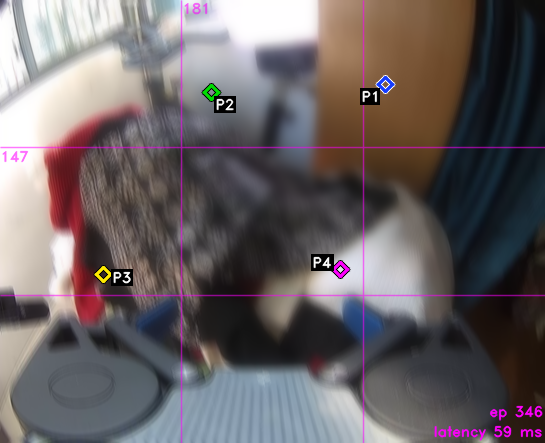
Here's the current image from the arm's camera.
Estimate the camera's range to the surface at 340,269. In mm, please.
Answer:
352 millimetres
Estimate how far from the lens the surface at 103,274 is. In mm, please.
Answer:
324 millimetres
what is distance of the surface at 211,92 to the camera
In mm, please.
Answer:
1247 millimetres
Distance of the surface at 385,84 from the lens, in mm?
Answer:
419 millimetres
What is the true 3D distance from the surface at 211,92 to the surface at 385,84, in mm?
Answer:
1100 millimetres
